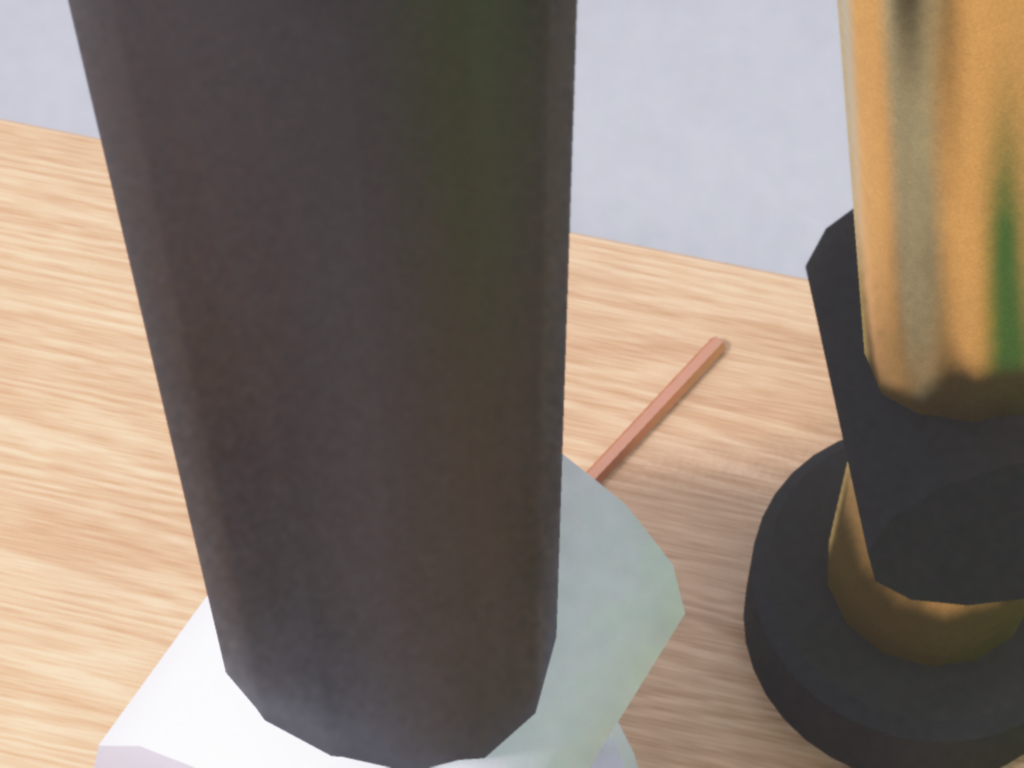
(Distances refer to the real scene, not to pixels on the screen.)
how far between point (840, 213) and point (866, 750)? 126.1 centimeters.
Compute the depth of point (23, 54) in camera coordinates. 195.4 centimeters.
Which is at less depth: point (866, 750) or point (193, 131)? Point (193, 131).
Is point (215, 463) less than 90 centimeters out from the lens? Yes.
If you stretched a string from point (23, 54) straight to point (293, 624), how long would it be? 156.7 centimeters.
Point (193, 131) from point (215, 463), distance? 9.5 centimeters.
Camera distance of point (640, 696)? 67.4 centimeters.
